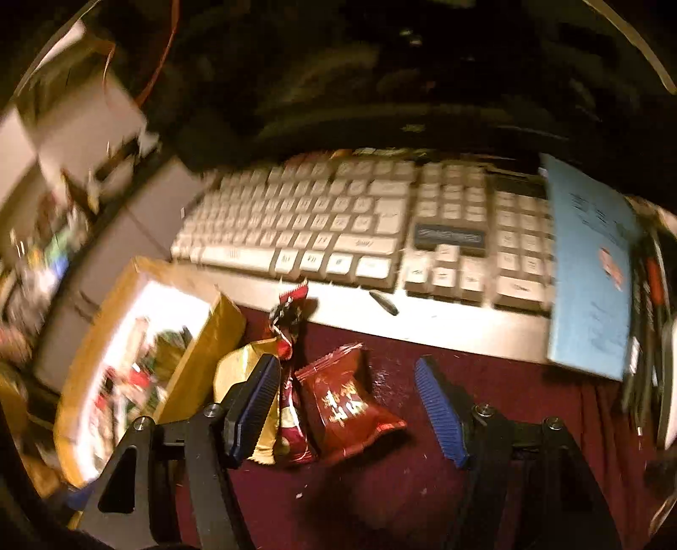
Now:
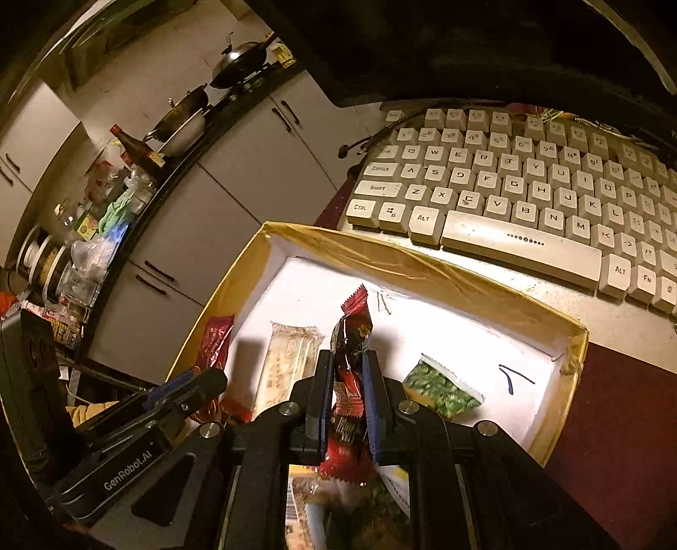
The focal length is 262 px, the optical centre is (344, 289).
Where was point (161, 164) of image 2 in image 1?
[96, 207]
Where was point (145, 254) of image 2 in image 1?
[82, 286]
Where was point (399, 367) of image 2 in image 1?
hidden
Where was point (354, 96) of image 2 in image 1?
[197, 167]
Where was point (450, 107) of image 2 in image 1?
[239, 169]
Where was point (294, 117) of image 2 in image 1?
hidden
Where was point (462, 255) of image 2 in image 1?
[213, 267]
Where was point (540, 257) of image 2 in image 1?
[238, 260]
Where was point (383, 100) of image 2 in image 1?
[211, 169]
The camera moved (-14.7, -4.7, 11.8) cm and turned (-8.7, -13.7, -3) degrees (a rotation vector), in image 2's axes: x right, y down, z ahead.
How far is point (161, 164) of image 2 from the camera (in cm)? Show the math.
Same point in image 1: (96, 207)
Lens distortion: too large to triangulate
Depth by eye ≈ 58.9 cm
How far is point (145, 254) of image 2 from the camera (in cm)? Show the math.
Same point in image 1: (82, 286)
Lens distortion: too large to triangulate
Depth by eye ≈ 64.6 cm
